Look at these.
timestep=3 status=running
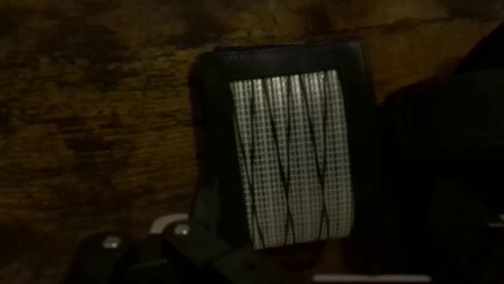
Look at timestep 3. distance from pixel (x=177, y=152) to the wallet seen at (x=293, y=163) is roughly 6.3 cm
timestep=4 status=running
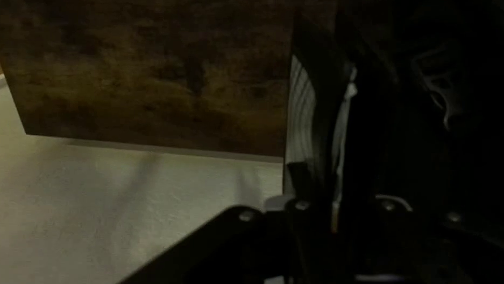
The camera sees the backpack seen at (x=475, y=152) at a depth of 19.8 cm.
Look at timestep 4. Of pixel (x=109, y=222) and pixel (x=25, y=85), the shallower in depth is pixel (x=109, y=222).
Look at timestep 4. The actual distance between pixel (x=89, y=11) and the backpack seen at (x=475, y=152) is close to 45.9 cm.
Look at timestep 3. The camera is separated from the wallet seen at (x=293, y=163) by 21.2 cm.
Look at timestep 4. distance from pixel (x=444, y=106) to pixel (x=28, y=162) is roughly 59.9 cm
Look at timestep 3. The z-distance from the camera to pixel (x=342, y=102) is 21.7 cm.
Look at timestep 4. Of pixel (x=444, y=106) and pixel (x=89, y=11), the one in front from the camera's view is pixel (x=444, y=106).
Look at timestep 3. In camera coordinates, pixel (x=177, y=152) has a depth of 21.2 cm.
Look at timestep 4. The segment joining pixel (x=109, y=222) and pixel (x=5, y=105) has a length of 53.4 cm.
